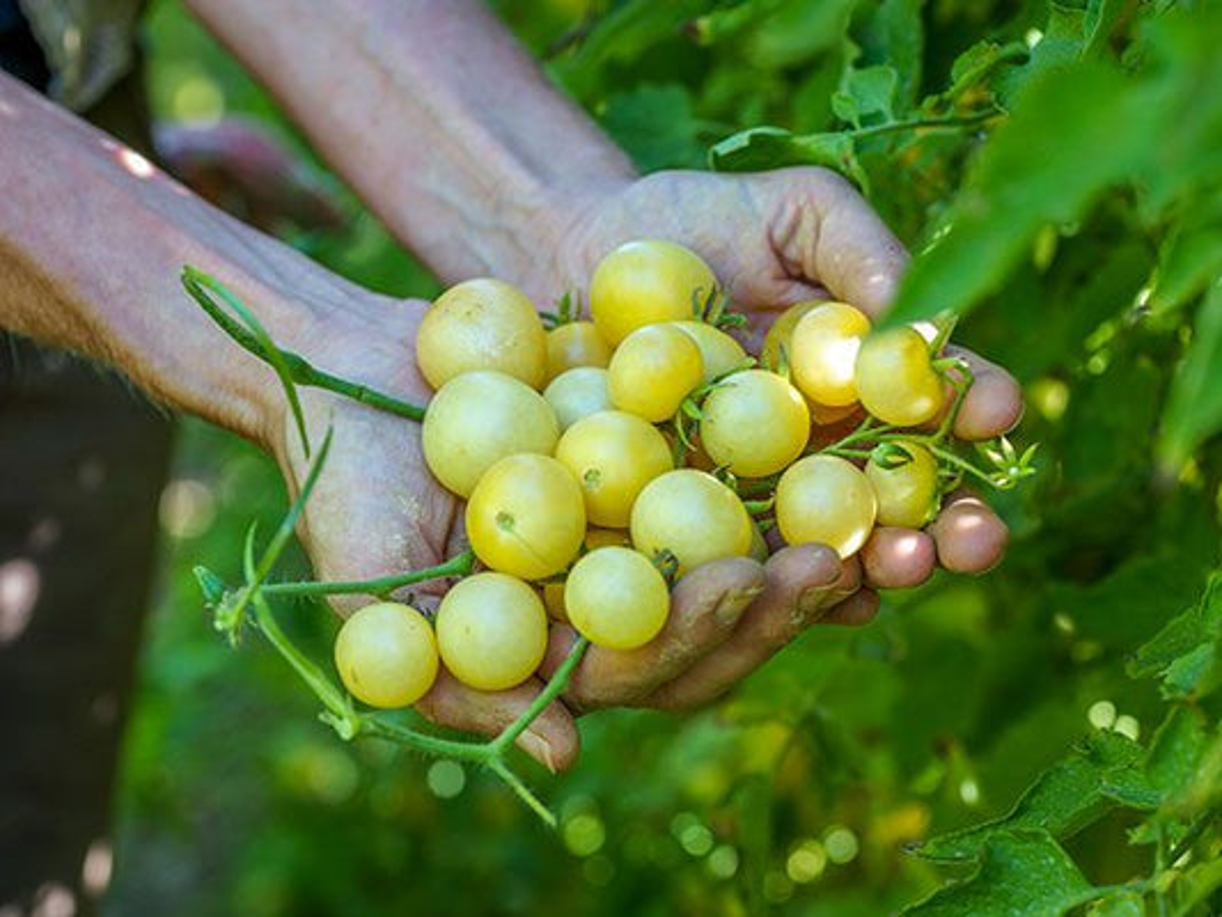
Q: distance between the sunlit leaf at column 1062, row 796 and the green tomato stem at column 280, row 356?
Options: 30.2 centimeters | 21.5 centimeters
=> 21.5 centimeters
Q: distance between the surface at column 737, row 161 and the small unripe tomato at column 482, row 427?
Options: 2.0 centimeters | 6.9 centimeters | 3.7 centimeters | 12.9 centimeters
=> 12.9 centimeters
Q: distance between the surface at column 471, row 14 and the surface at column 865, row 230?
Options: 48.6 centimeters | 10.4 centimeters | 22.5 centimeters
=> 22.5 centimeters
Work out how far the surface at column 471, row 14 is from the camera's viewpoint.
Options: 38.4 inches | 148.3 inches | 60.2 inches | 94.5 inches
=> 38.4 inches
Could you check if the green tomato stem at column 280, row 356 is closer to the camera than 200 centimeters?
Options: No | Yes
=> Yes
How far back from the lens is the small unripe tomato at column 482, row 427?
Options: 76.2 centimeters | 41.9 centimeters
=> 76.2 centimeters
